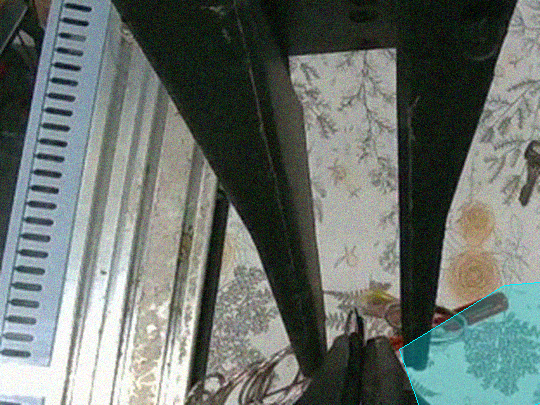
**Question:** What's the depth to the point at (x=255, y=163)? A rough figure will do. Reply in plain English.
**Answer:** Somewhere near 12 centimetres.

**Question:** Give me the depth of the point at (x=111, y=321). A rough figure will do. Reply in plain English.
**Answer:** 46 centimetres from the camera.

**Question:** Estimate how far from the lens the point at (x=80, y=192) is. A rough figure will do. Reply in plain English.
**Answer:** About 48 centimetres from the camera.

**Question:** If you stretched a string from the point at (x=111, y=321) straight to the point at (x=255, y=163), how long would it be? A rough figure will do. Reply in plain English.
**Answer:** Best guess: 36 centimetres.

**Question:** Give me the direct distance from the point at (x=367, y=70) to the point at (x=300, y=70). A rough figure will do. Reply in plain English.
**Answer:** roughly 5 centimetres

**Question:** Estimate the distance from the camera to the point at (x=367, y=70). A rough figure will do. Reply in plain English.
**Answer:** Looks like 51 centimetres.

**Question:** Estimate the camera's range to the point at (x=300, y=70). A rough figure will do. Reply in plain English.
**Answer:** That's 51 centimetres.

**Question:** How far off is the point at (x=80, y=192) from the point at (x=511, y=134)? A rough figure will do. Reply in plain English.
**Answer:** About 31 centimetres.

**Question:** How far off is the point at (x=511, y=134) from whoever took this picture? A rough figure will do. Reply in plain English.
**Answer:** I'd estimate 50 centimetres.

